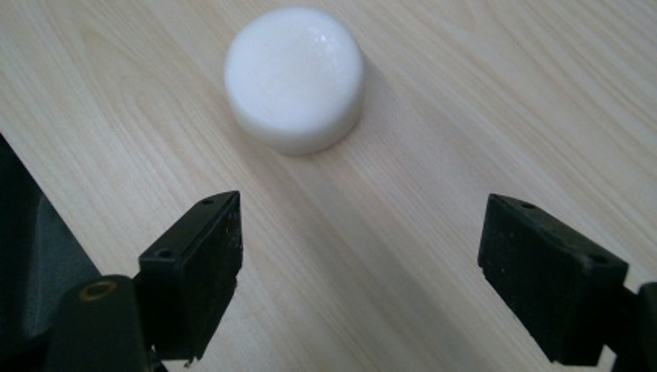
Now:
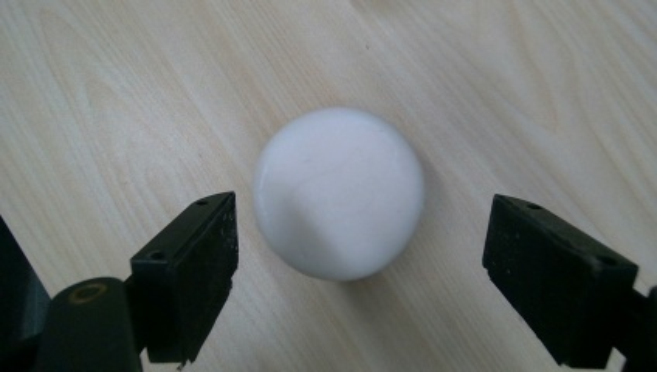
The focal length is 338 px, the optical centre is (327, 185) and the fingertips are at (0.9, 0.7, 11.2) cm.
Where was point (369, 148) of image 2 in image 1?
[314, 30]
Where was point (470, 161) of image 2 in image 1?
[407, 61]
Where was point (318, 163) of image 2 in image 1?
[274, 46]
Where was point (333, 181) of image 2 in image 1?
[287, 58]
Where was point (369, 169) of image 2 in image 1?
[315, 47]
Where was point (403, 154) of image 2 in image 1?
[342, 35]
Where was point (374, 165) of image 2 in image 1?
[318, 43]
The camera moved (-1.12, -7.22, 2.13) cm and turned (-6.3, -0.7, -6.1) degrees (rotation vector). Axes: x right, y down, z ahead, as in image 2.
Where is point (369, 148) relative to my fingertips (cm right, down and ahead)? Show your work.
In image 1: (314, 30)
Lens distortion: small
Without the rotation = (314, 30) rotated by (6.3, 0.7, 6.1) degrees = (337, -18)
Disparity in y = -18 - 148 = -166 px
Pixels from centre = -18 - 185 = -203 px
Depth = (focal length * move down - pixels from centre * move ahead) / disparity = (338 * (-7.22) - (-203) * 2.13) / (-166) = (-2440.36 - (-432.39)) / (-166) = -2007.97 / (-166) = 12.1 cm
Right of the camera = (x - centre x) * depth / focal length = (369 - 327) * 12.1 / 338 = 1.5 cm
Down from the camera = (y - centre y) * depth / focal length = (148 - 185) * 12.1 / 338 = -1.3 cm
From the fingertips = (right, down, depth) - fingertips = (1.5, -1.3, 12.1) - (0.9, 0.7, 11.2) = (0.6, -2.0, 0.9) cm
Between the fingers? maybe
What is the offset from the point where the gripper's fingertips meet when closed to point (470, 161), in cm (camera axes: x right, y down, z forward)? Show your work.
In image 1: (407, 61)
Lens distortion: small
Without the rotation = (407, 61) rotated by (6.3, 0.7, 6.1) degrees = (431, 27)
Disparity in y = 27 - 161 = -134 px
Pixels from centre = 27 - 185 = -158 px
Depth = (focal length * move down - pixels from centre * move ahead) / disparity = (338 * (-7.22) - (-158) * 2.13) / (-134) = (-2440.36 - (-336.54)) / (-134) = -2103.82 / (-134) = 15.7 cm
Right of the camera = (x - centre x) * depth / focal length = (470 - 327) * 15.7 / 338 = 6.6 cm
Down from the camera = (y - centre y) * depth / focal length = (161 - 185) * 15.7 / 338 = -1.1 cm
From the fingertips = (right, down, depth) - fingertips = (6.6, -1.1, 15.7) - (0.9, 0.7, 11.2) = (5.7, -1.8, 4.5) cm
Between the fingers? no
